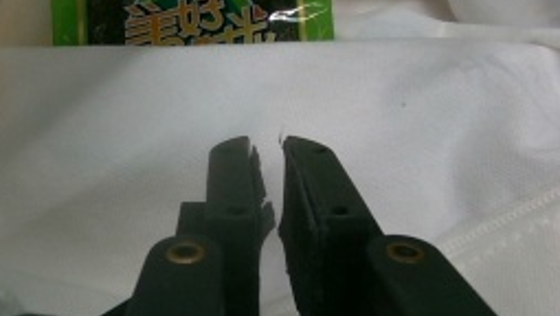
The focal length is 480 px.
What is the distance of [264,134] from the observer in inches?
4.76

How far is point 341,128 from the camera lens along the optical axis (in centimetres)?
13.4

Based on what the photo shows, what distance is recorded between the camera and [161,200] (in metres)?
0.11

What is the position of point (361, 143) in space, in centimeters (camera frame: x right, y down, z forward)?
(2.2, -0.4, 13.3)

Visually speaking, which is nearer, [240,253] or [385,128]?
[240,253]

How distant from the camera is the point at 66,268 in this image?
0.342 ft

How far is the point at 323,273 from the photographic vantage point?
7.8cm

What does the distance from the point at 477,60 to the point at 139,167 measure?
0.11 m

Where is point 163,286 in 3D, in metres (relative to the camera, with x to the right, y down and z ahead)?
(-0.016, 0.017, 0.063)

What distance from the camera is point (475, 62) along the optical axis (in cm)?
15.6

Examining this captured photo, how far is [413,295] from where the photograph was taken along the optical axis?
6.5 centimetres

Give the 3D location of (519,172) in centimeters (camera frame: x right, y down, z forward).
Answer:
(6.6, 0.4, 14.2)

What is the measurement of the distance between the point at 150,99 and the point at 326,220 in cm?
7.7

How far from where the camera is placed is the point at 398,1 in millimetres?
258

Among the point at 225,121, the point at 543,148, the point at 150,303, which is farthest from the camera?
the point at 543,148

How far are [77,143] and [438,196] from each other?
97 mm

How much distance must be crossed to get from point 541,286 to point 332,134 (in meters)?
0.07

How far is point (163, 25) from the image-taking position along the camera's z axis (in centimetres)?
17.4

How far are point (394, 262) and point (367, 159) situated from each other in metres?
0.06

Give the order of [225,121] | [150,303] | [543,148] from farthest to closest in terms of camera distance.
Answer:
[543,148]
[225,121]
[150,303]

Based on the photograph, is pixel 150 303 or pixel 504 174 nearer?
pixel 150 303

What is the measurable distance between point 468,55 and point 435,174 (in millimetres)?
46

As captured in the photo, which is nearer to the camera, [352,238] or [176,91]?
[352,238]
